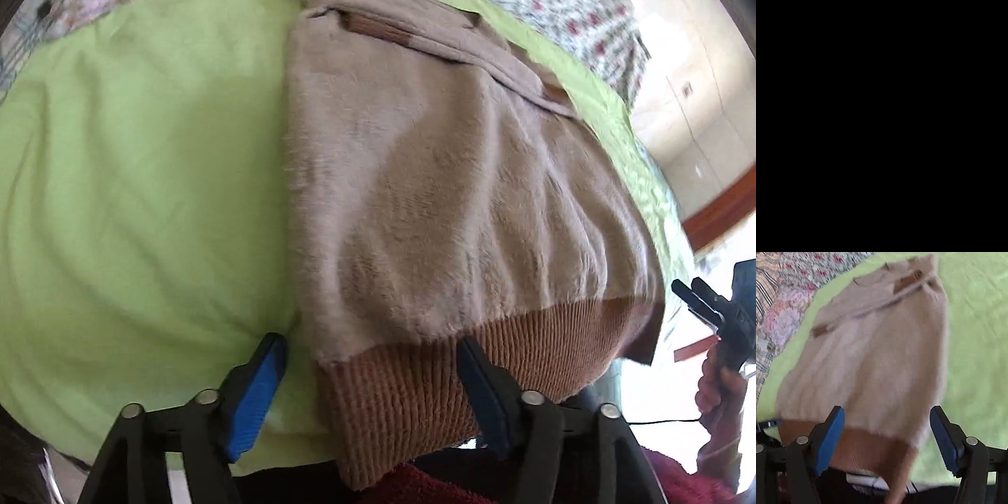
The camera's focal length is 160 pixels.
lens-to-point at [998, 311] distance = 17.9 cm
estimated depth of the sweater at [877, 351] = 31.4 cm
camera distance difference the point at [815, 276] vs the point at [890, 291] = 31.8 cm
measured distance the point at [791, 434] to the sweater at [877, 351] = 27.7 cm
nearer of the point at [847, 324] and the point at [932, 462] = The point at [932, 462]
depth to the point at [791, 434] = 32.5 cm
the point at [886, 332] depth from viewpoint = 32.7 cm
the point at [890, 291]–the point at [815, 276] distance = 59.1 cm
